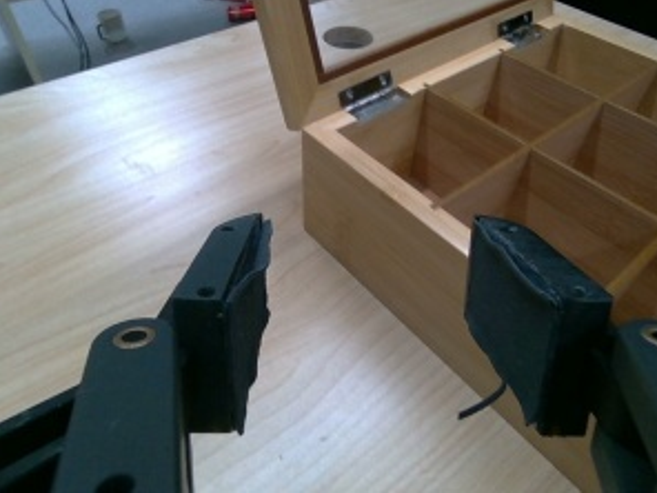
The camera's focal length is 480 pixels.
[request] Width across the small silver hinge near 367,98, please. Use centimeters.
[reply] 2.0 cm
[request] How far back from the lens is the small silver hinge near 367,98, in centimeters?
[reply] 26.0 cm
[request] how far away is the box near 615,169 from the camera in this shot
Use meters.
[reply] 0.275 m
